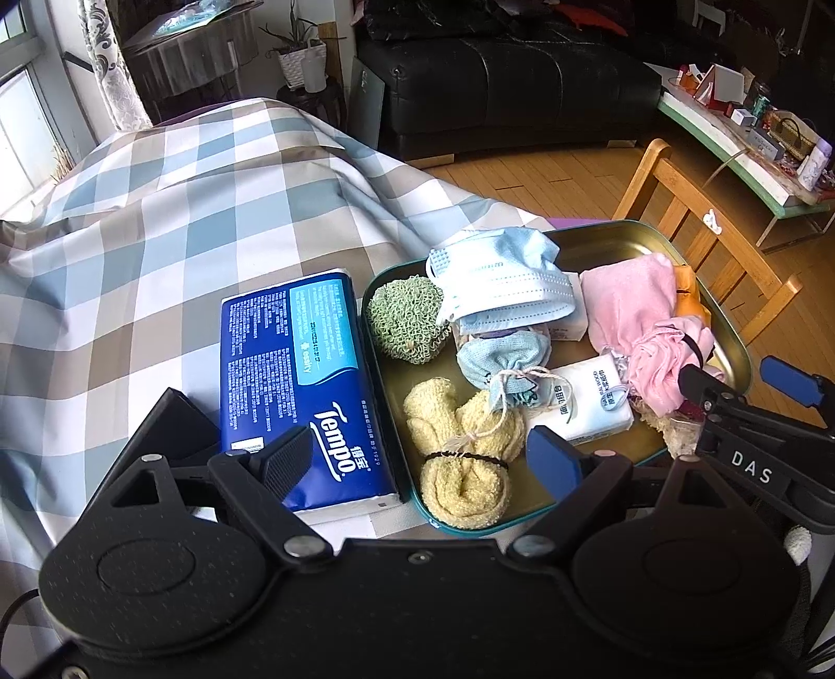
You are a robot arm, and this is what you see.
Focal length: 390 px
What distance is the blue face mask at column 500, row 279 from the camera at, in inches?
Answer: 7.9 in
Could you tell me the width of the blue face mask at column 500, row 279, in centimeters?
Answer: 6.7 cm
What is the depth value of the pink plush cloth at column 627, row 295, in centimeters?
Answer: 25.7 cm
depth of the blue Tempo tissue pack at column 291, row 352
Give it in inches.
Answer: 8.9 in
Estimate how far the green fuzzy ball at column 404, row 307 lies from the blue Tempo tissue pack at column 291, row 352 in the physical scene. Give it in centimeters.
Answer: 8.0 cm
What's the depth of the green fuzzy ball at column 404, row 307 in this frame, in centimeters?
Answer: 25.9 cm
